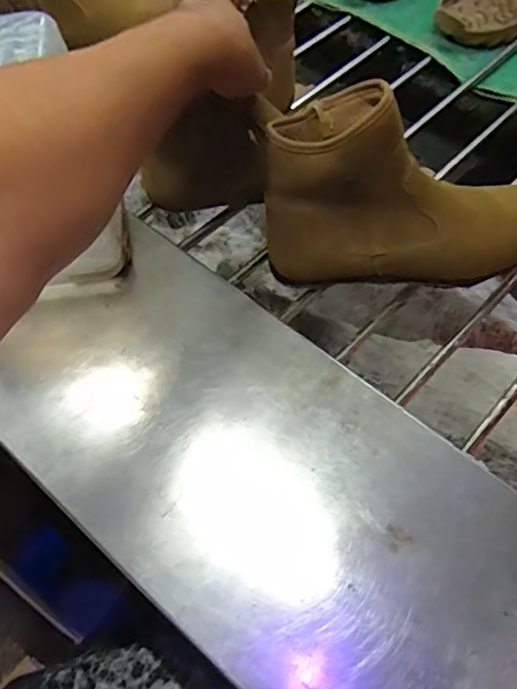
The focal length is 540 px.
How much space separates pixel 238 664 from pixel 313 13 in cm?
86.3

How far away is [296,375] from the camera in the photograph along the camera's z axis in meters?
0.46

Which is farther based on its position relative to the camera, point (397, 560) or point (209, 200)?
point (209, 200)

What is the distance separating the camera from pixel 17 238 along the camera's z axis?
28.0 centimetres

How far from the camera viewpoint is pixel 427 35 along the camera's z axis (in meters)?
0.79

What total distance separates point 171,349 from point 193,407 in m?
0.07

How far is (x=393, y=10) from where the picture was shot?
0.82 m

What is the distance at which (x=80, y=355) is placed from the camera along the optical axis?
48.3 cm

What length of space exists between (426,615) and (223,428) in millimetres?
205

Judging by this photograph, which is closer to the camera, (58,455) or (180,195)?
(58,455)

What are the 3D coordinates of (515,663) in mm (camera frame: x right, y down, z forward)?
(170, 211, 330)

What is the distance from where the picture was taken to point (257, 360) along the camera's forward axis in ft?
1.55

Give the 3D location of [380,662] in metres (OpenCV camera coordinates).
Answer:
(0.081, 0.212, 0.336)

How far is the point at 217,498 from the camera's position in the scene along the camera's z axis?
0.41 meters

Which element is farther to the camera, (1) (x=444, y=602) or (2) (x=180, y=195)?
(2) (x=180, y=195)

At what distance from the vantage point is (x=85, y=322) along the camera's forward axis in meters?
0.50

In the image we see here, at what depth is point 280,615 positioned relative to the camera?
35.5 cm

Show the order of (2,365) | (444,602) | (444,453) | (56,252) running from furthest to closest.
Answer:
(2,365)
(444,453)
(444,602)
(56,252)

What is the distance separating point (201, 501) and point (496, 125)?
0.59m

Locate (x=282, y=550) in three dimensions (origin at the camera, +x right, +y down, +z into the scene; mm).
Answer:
(17, 151, 380)

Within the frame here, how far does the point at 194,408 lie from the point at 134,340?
92 mm

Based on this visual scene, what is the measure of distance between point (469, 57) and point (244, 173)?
1.295 feet

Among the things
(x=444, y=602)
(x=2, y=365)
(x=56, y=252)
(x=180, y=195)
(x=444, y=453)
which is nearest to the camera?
(x=56, y=252)
